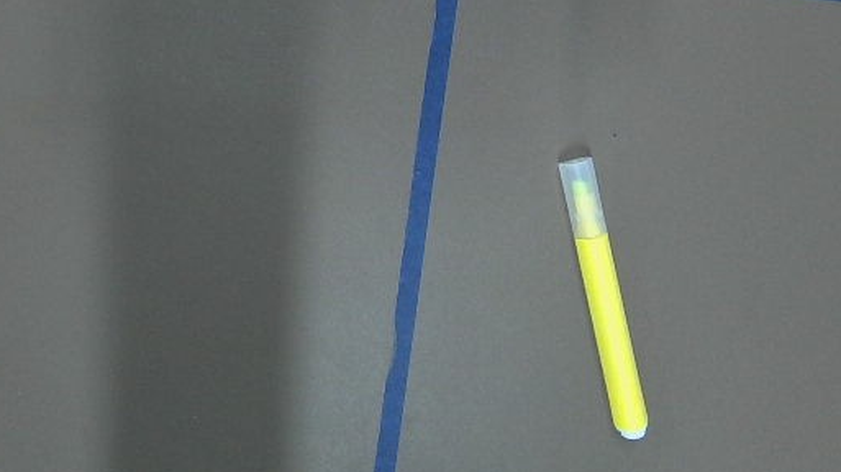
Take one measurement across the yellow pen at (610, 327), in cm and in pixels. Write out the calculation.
Physical span ≈ 13.4 cm
Edge pixels: (573, 154), (634, 437)
Apparent span = √((634 - 573)² + (437 - 154)²) = 289 px
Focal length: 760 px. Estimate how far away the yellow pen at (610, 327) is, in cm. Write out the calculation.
Distance = focal length · physical span / apparent span = 760 · 13.4 / 289 = 35.2 cm
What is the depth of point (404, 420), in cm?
35.1
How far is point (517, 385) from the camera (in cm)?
34.9
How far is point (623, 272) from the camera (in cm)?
34.5
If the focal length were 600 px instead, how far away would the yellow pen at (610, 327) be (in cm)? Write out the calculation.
Distance = focal length · physical span / apparent span = 600 · 13.4 / 289 = 27.8 cm
